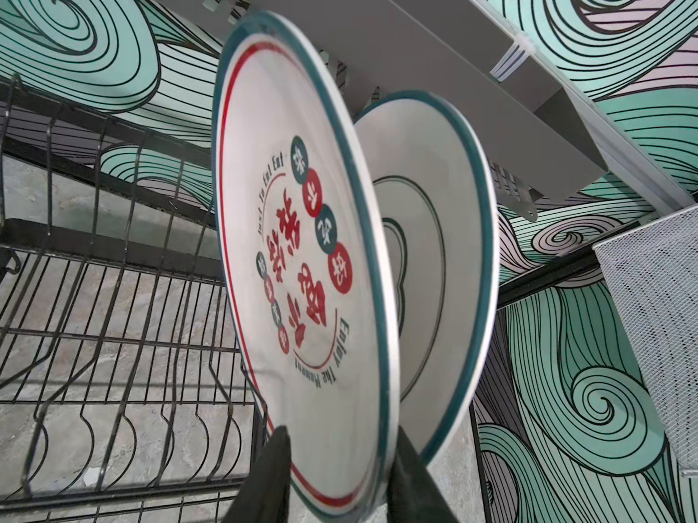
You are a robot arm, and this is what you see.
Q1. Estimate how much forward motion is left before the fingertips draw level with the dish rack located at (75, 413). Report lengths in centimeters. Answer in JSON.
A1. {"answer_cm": 15.2}

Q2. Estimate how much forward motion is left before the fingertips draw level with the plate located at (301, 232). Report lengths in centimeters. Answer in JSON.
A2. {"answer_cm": 5.4}

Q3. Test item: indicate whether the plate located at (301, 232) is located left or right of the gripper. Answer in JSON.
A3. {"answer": "left"}

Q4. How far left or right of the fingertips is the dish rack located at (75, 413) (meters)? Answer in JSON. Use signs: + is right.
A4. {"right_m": -0.264}

